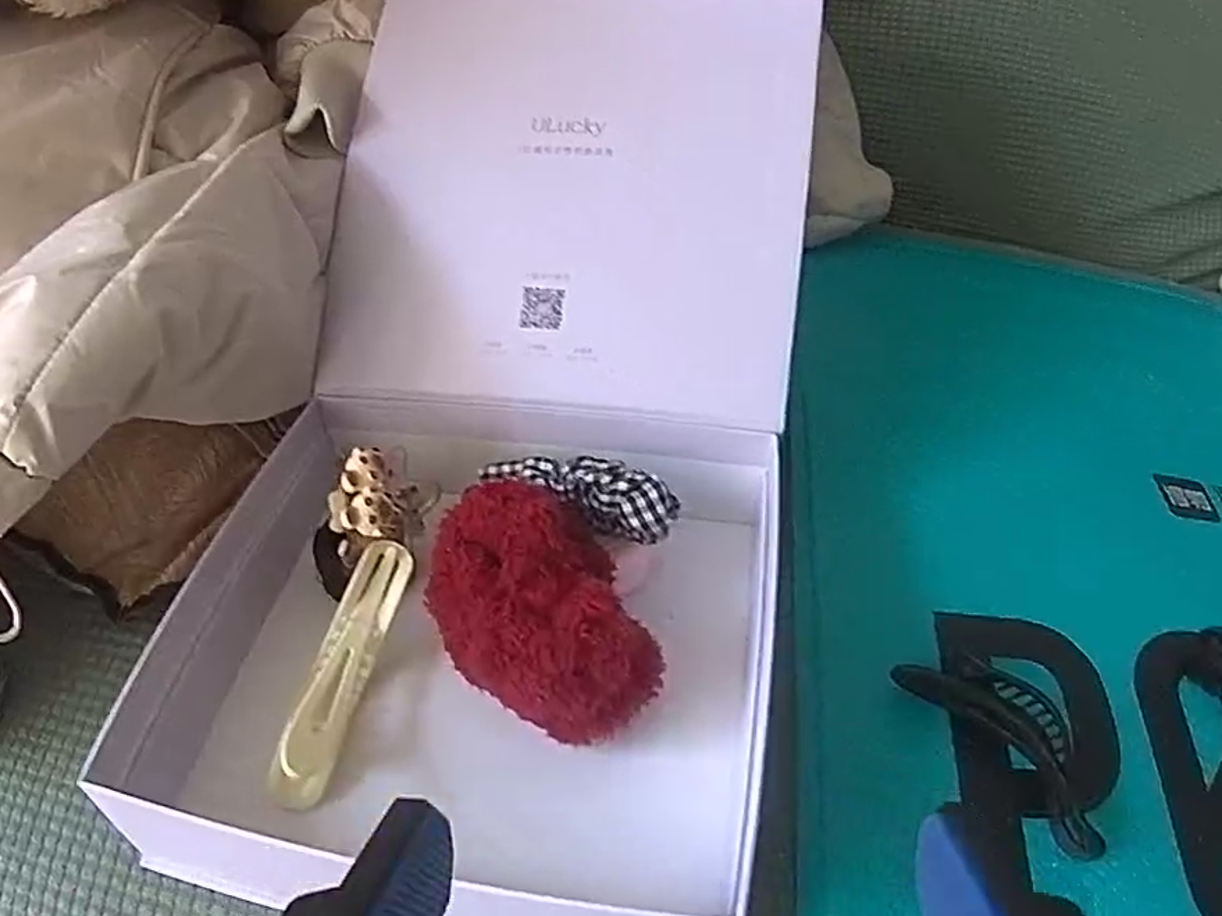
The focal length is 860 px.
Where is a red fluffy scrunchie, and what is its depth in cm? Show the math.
Location: (547, 627)
Edge pixels: (451, 659), (614, 574)
Size in pixels = √((614 - 451)² + (659 - 574)²) = 184 px
True size ≈ 6.7 cm
Depth = focal length × true size / size in pixels = 860 × 6.7 / 184 = 31.3 cm
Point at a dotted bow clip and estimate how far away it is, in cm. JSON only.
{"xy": [366, 502], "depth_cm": 32.3}
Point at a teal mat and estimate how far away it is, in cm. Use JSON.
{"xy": [1046, 405], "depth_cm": 49.5}
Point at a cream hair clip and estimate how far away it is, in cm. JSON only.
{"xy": [338, 683], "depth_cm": 31.0}
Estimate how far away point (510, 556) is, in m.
0.31
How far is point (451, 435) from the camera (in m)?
0.38
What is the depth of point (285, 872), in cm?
23.6
